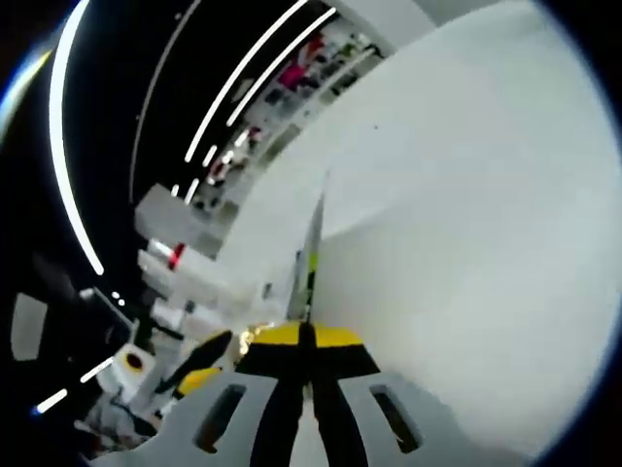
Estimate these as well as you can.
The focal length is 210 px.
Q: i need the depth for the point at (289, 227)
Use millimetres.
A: 361
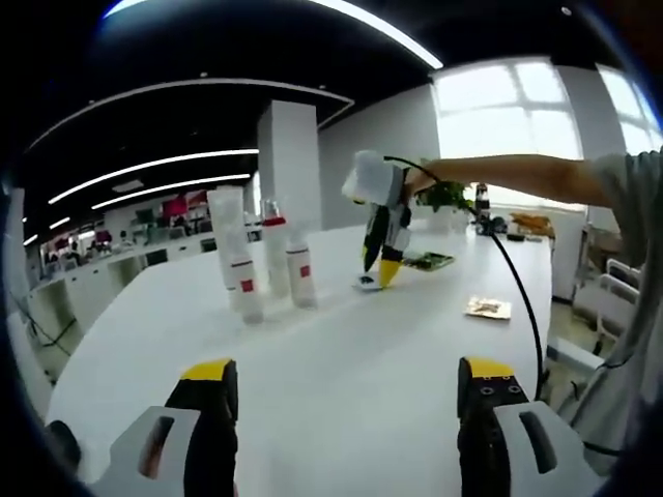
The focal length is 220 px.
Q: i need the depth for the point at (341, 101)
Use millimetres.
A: 2874
